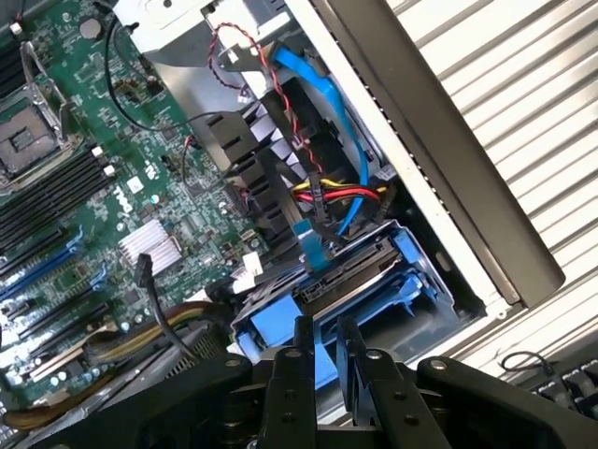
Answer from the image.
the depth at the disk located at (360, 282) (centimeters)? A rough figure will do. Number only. 21
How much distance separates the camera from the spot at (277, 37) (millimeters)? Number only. 215
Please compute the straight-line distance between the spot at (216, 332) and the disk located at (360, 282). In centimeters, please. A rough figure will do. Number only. 18
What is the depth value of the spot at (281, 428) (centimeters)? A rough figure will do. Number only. 7
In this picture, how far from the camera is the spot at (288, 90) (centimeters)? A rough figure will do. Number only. 26
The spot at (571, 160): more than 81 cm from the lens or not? no
